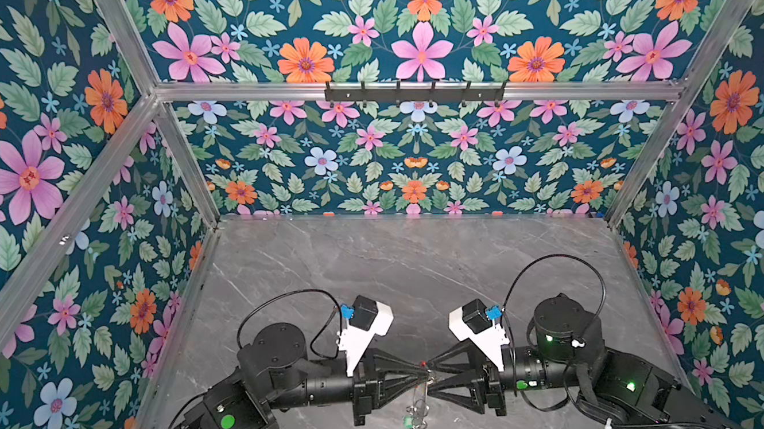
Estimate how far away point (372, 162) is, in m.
1.127
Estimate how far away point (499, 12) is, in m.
0.837
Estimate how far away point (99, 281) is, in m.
0.807
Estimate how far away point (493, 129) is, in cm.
105.2
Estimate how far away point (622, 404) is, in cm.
47.0
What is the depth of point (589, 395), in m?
0.487
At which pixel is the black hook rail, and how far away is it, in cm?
(396, 93), 94.1 cm
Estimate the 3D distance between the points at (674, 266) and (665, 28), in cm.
53.2
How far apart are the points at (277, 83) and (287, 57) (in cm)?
6.6
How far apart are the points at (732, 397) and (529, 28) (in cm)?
86.0
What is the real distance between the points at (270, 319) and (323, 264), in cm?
20.1
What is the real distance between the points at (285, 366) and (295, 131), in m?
0.746
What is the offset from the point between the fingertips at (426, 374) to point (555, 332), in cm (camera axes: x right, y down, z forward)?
14.0, -7.0, -8.0
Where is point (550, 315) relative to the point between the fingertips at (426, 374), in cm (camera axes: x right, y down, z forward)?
14.1, -8.6, -5.9
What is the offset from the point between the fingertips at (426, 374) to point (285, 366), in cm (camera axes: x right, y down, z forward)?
-15.9, -3.9, -10.6
